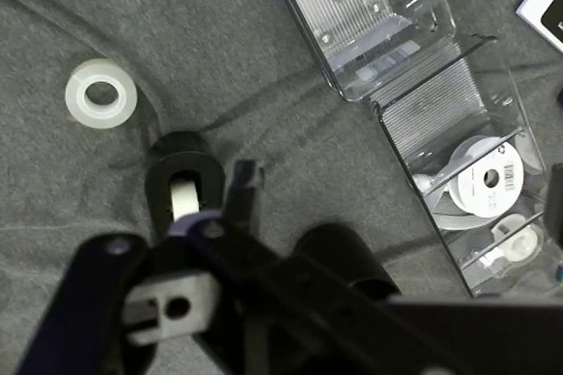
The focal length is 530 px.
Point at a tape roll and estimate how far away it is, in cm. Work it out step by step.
Pixel: (99, 116)
Opposite edges: (86, 125), (116, 64)
Apparent size = √((116 - 86)² + (125 - 64)²) = 68 px
Physical size ≈ 5.4 cm
Distance from the camera = focal length × physical size / apparent size = 530 × 5.4 / 68 = 42.1 cm
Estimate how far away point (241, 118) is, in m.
0.477
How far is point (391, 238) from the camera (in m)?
0.589
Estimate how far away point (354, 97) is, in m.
0.391
